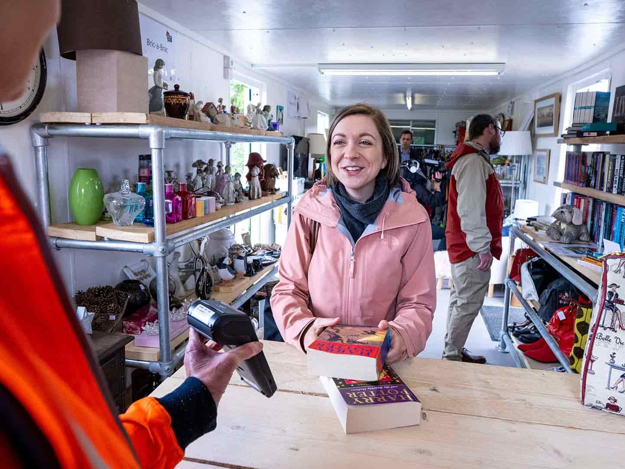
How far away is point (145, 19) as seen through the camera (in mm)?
3037

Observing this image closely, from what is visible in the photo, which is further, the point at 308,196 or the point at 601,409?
the point at 308,196

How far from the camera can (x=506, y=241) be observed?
543 centimetres

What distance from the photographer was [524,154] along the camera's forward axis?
650cm

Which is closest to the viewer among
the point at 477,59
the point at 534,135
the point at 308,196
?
the point at 308,196

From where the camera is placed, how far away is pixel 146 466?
59cm

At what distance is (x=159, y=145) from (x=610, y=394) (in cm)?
189

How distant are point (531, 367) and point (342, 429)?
262cm

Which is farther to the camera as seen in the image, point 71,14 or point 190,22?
point 190,22

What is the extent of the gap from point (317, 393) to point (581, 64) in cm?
489

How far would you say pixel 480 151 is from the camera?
3088 mm

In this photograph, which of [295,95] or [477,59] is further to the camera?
[295,95]

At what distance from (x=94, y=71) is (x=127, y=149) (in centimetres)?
89

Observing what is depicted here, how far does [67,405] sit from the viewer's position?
255mm

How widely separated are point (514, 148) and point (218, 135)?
4.81 meters

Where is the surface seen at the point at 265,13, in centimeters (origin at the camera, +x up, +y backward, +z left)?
(144, -310, 30)

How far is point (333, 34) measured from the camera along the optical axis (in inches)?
145

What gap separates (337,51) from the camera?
4404mm

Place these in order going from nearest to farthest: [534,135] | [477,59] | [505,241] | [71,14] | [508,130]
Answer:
[71,14] < [477,59] < [505,241] < [534,135] < [508,130]

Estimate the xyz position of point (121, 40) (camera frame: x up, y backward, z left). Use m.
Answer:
(0.83, -2.05, 0.82)

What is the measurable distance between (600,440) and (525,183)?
20.7 ft

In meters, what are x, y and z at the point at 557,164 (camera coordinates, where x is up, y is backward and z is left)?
(0.79, -5.31, -2.77)

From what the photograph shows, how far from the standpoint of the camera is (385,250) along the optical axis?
154cm
